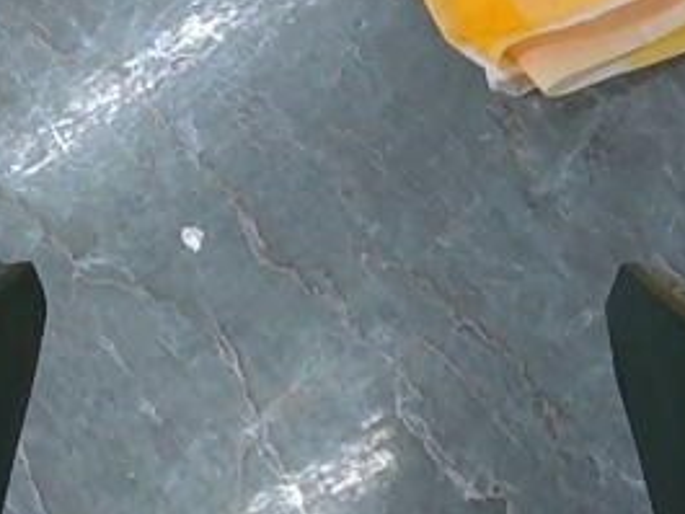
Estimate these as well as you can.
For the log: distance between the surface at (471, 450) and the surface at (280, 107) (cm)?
10.9 centimetres.
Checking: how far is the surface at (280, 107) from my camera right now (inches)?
11.2 inches.
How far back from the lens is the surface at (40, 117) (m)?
0.298 metres.
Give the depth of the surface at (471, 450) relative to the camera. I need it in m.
0.282 metres.
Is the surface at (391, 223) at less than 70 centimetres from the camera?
Yes.
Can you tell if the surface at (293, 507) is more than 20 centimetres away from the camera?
Yes.
